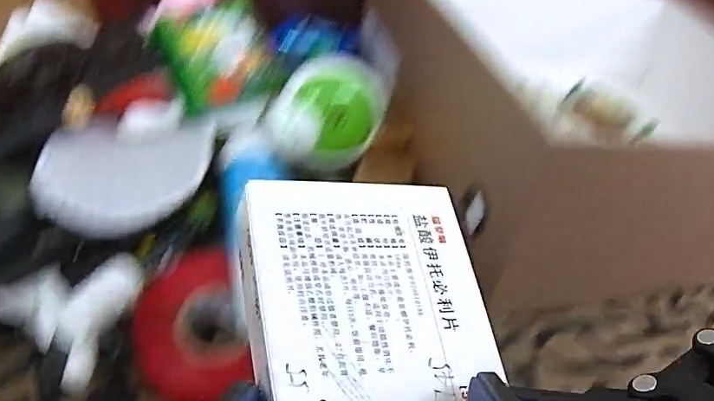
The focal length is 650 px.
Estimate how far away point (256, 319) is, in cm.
15.7
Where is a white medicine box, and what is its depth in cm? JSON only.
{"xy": [371, 312], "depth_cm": 16.1}
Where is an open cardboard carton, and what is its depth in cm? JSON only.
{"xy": [639, 208], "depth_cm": 30.6}
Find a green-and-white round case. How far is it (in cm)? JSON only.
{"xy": [332, 104], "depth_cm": 36.6}
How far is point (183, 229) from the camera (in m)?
0.304
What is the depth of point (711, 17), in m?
0.490
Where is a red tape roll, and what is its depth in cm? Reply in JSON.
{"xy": [197, 338], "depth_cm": 28.0}
